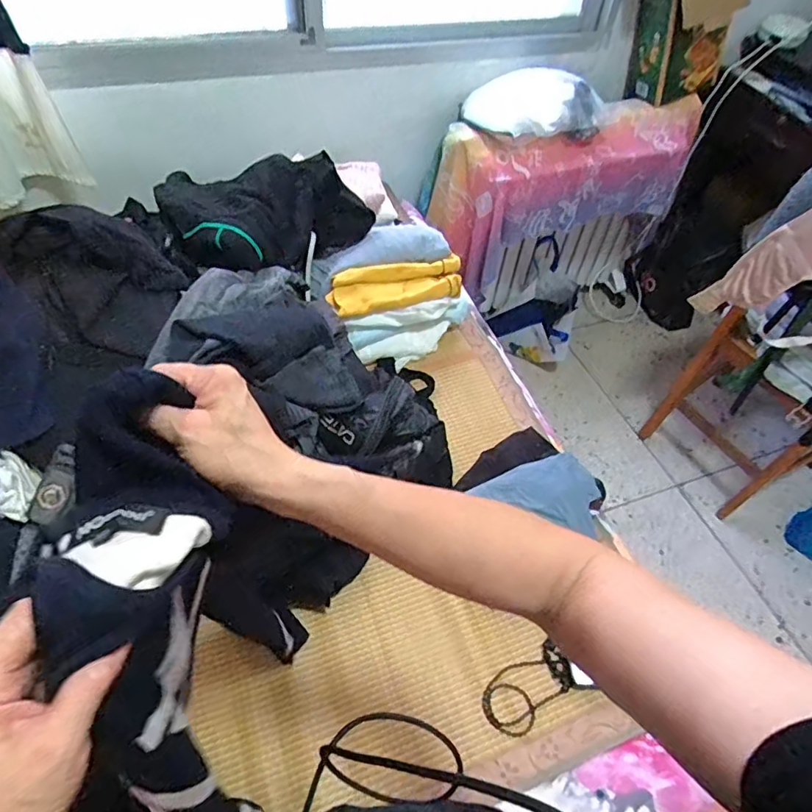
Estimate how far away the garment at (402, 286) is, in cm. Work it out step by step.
Endpoints: (325, 297), (460, 268)
Actual size ≈ 28.8 cm
Size in the image = √((460 - 325)² + (297 - 268)²) = 138 px
Focal length ≈ 540 px
Distance = focal length · actual size / size in the image = 540 · 28.8 / 138 = 112.7 cm
